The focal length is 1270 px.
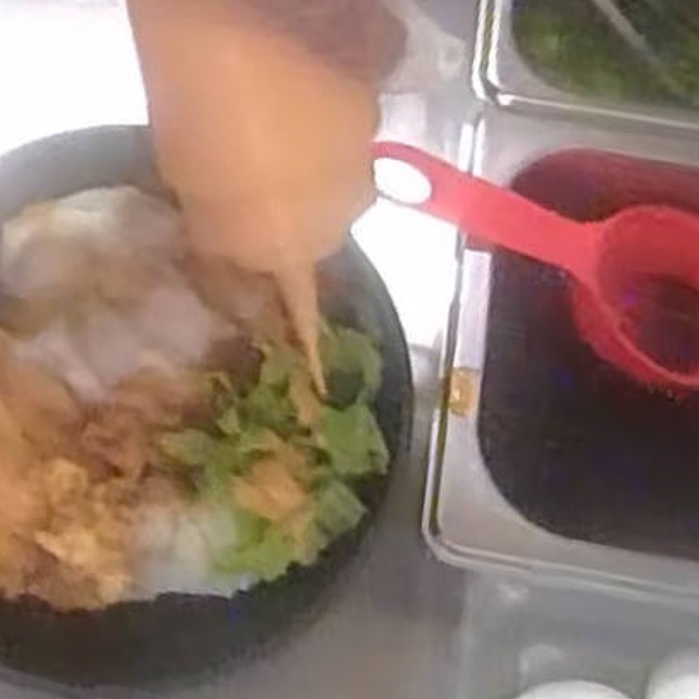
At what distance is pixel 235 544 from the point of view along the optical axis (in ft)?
1.323

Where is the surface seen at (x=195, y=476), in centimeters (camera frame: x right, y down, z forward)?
(-5.0, 4.1, 41.2)

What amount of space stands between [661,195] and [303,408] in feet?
0.508

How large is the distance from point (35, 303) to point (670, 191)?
226 mm

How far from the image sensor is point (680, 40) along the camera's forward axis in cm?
52.8

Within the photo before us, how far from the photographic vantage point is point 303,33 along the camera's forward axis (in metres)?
0.308

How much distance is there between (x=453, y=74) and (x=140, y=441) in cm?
17.7

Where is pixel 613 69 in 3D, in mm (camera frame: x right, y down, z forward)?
(105, -113, 520)

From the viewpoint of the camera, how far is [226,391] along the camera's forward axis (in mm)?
411

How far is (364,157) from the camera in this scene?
351 millimetres

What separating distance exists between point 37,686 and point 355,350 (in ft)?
0.558

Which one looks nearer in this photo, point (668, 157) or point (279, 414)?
point (279, 414)

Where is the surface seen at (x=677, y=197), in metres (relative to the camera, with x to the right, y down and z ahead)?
(0.114, -0.055, 0.465)

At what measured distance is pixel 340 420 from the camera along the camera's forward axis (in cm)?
40.7

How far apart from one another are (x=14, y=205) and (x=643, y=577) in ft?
0.780

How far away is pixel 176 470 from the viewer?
0.415 meters

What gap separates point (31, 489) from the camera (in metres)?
0.401

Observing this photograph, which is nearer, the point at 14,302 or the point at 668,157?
the point at 14,302

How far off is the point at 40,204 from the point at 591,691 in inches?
9.40

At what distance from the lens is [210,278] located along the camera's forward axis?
1.366 ft
